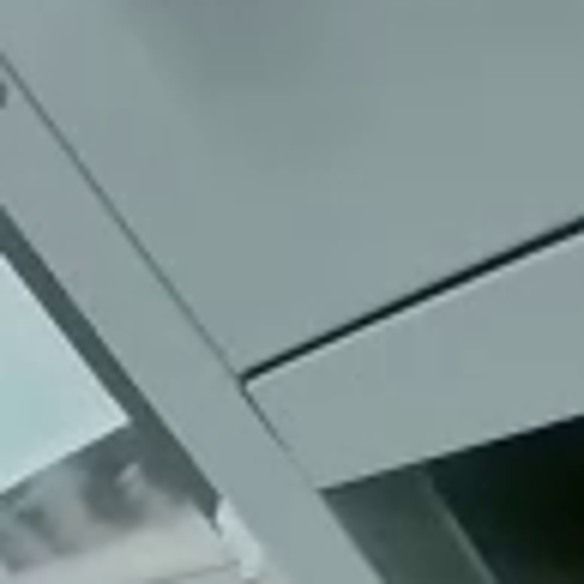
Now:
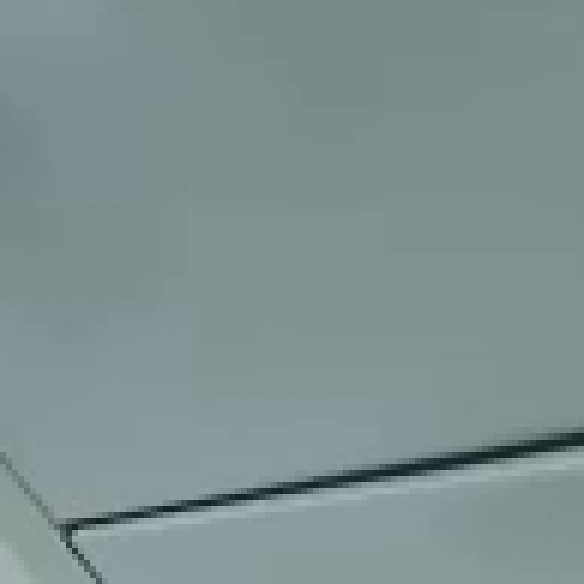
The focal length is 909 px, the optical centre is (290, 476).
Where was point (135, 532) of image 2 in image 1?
[308, 365]
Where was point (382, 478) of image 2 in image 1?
[545, 243]
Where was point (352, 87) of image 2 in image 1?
out of view
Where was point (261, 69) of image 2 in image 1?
out of view
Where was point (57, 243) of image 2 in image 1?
[301, 110]
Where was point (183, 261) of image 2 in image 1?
[412, 105]
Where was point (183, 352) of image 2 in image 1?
[399, 176]
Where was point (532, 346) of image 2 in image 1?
out of view
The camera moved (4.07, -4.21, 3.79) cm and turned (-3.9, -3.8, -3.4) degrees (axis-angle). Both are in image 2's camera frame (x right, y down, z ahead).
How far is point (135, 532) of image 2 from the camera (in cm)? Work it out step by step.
Match in image 1: (308, 365)
Lens distortion: small
With the camera's turn undone = (308, 365) rotated by (3.9, 3.8, 3.4) degrees = (377, 304)
Parallax in x = 377 - 135 = 242 px
Pixels from centre = 377 - 290 = 87 px
Depth = (focal length × move right - pixels from centre × move ahead) / parallax = (909 × 4.07 - 87 × 3.79) / 242 = (3699.63 - 329.73) / 242 = 3369.9 / 242 = 13.9 cm
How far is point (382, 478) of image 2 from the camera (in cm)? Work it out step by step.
Match in image 1: (545, 243)
Lens distortion: too large to triangulate
Depth by eye ≈ 9.1 cm
